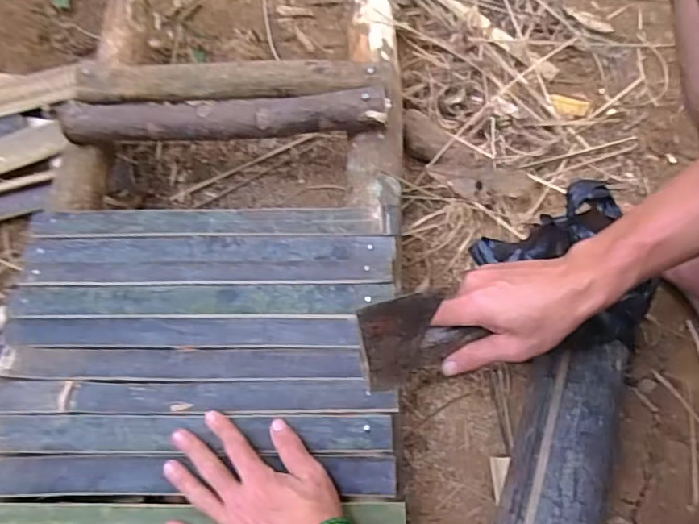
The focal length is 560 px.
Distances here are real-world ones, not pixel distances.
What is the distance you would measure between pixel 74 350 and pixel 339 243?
0.287m

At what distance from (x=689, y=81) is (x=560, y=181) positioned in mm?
267

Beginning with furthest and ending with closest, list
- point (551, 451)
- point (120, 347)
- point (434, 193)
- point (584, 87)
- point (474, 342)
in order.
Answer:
point (584, 87)
point (434, 193)
point (120, 347)
point (551, 451)
point (474, 342)

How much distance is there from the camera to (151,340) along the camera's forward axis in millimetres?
572

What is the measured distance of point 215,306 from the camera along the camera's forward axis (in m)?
0.580

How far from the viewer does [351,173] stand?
66.2 cm

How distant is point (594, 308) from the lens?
1.358 ft

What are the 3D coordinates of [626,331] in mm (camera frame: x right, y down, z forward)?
(275, 69, 543)

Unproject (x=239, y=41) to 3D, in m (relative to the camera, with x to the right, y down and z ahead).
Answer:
(-0.178, -0.356, 0.912)

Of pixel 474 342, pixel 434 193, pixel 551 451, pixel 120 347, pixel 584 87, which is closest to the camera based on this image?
pixel 474 342

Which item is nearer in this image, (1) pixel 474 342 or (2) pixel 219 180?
(1) pixel 474 342

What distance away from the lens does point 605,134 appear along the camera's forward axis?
774 millimetres

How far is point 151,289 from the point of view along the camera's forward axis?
0.598 m

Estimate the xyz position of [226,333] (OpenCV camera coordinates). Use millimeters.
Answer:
(-124, 72, 567)

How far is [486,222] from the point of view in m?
0.710

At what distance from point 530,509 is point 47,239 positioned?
0.571m

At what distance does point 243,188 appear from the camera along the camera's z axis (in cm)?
77.2

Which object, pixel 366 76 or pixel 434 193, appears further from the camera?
pixel 434 193

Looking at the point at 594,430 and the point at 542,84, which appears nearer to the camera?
the point at 594,430

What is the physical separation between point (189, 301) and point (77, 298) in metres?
0.123

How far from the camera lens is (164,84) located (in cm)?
69.1

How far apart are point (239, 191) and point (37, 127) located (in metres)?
0.320

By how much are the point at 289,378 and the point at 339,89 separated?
0.343 meters
